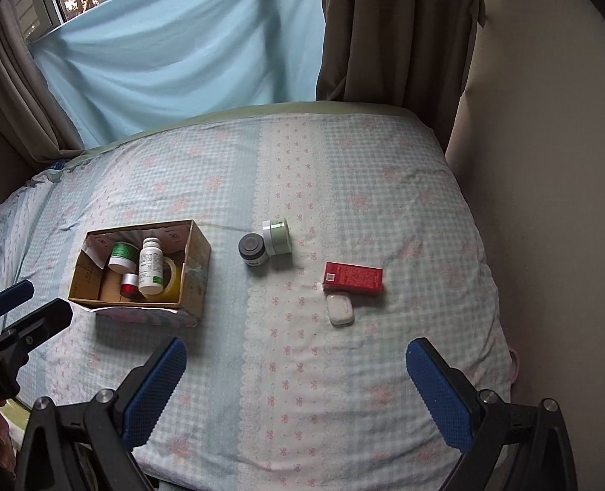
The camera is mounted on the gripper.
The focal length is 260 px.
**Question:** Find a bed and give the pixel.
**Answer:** (379, 187)

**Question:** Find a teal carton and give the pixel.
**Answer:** There isn't a teal carton in this view.

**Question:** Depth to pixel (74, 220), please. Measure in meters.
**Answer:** 0.625 metres.

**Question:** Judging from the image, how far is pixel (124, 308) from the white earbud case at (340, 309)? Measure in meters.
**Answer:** 0.390 metres.

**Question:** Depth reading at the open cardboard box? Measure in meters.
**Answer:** 0.453 metres.

